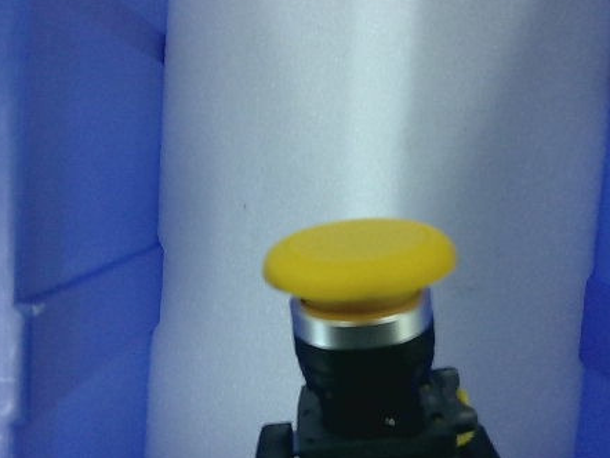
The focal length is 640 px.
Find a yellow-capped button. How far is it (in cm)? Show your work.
Position in the image: (352, 264)
Opposite edges: (264, 270), (455, 260)
Apparent size = √((455 − 264)² + (270 − 260)²) = 191 px
Actual size ≈ 4.2 cm
Distance from the camera = focal length × actual size ÷ apparent size = 640 × 4.2 ÷ 191 = 14.1 cm
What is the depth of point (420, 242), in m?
0.14
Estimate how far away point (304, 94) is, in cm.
25.3
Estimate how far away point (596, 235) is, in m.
0.25
